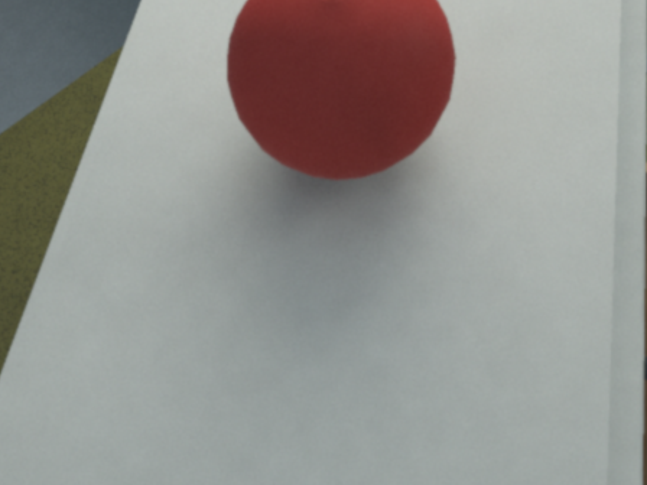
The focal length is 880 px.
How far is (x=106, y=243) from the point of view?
0.871ft

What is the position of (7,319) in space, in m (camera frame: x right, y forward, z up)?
(-0.249, 0.685, -0.061)

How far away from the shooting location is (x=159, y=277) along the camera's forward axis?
258 millimetres

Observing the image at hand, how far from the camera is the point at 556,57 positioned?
0.289 metres

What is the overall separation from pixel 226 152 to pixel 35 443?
0.105 meters

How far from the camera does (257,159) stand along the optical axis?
0.909 feet

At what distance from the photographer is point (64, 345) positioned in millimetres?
249

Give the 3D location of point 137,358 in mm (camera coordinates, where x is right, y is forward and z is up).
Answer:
(-52, 246, -33)

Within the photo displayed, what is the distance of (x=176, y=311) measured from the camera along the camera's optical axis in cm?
25.3

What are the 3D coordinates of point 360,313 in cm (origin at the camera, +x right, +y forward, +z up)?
(1.0, 24.8, -2.0)

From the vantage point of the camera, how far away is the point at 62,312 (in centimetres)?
25.5

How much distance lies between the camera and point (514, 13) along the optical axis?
0.299 m

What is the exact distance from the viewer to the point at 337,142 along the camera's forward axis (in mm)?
233
